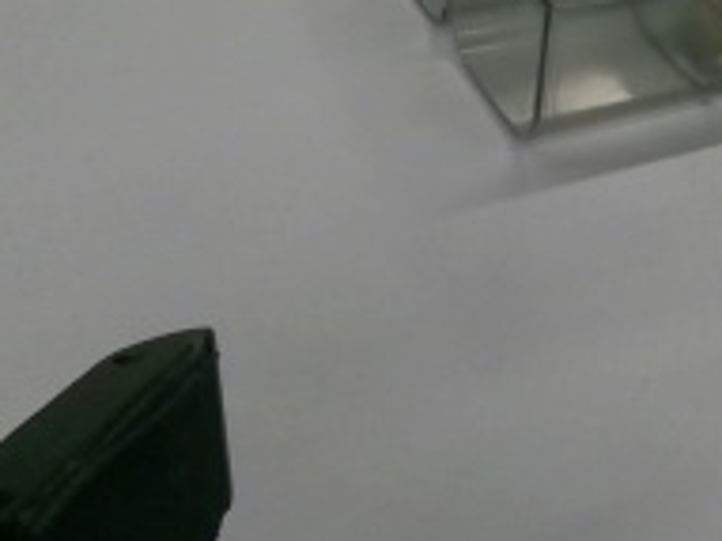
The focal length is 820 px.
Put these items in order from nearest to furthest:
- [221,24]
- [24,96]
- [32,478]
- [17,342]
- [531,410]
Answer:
[32,478] → [531,410] → [17,342] → [24,96] → [221,24]

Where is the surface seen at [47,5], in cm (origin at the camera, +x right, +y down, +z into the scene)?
(-9.5, -8.2, 27.7)

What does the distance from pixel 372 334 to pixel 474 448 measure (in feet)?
0.117

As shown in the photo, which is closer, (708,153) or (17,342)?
(17,342)

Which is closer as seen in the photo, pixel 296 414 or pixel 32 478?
pixel 32 478

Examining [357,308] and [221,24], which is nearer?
[357,308]

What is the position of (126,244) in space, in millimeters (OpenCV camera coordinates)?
(-54, -6, 203)

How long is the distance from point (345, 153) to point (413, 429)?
0.286 feet

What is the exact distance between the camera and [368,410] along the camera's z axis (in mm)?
167

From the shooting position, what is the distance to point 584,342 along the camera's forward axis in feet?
0.573

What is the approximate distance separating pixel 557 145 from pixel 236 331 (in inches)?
3.91

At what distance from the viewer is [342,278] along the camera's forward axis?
0.629 feet

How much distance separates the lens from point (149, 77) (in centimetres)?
24.9

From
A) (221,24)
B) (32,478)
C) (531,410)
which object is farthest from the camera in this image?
(221,24)

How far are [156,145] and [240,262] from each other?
0.163 ft

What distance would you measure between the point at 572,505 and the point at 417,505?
29 mm

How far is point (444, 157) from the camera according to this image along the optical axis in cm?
21.9

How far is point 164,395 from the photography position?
83mm

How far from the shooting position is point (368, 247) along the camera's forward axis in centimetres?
19.8

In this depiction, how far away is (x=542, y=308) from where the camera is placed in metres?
0.182

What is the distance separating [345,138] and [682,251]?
9.4 centimetres

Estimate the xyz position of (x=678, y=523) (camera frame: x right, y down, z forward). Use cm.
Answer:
(5.9, 4.7, 14.4)

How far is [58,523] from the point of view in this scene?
0.067 metres
